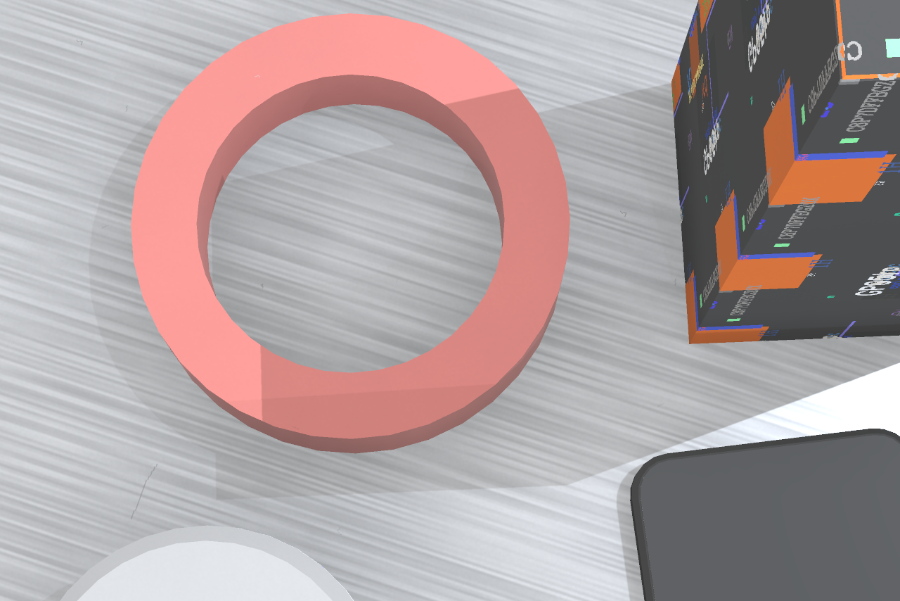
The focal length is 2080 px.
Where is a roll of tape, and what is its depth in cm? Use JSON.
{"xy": [290, 89], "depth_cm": 52.3}
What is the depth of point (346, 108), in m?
0.545
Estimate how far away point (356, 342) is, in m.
0.531
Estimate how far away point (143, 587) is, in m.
0.483
